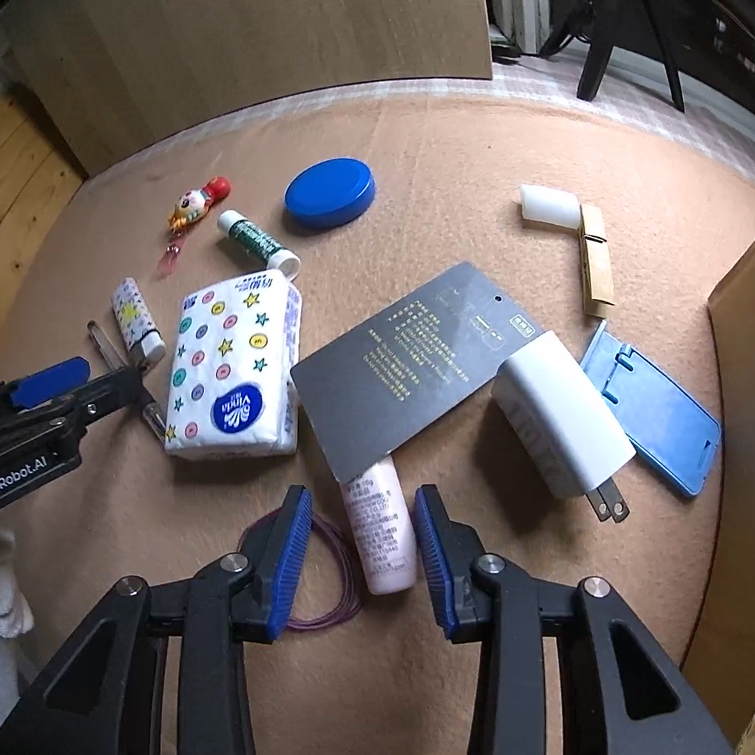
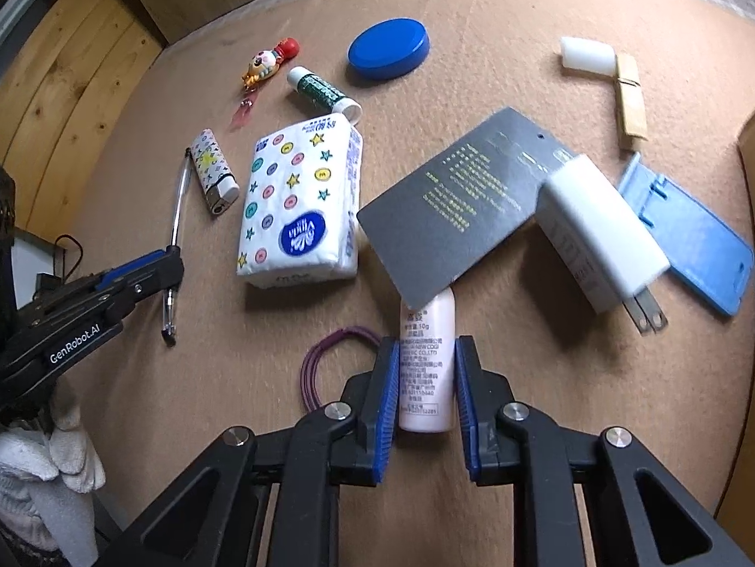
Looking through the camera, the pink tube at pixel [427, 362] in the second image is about 0.107 meters away.
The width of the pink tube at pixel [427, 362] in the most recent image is 0.018 meters.
